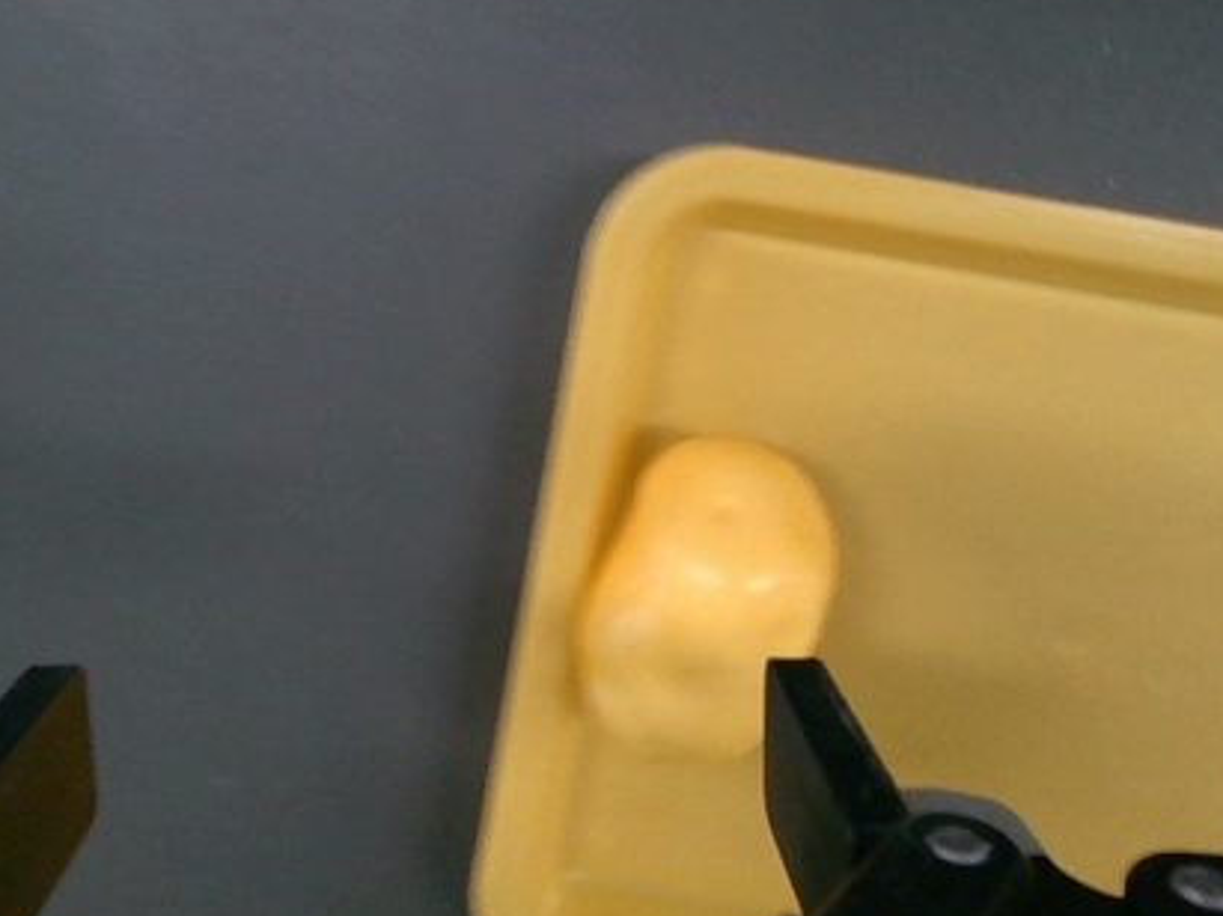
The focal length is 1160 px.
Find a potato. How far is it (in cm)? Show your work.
Location: (706, 584)
Edge pixels: (634, 747), (781, 452)
Size in pixels = √((781 - 634)² + (747 - 452)²) = 330 px
Actual size ≈ 9.4 cm
Depth = focal length · actual size / size in pixels = 1160 · 9.4 / 330 = 33.0 cm
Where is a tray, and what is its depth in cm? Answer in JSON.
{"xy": [1093, 471], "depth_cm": 34.2}
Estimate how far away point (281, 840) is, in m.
0.38
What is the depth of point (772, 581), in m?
0.31
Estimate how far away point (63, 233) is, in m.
0.36
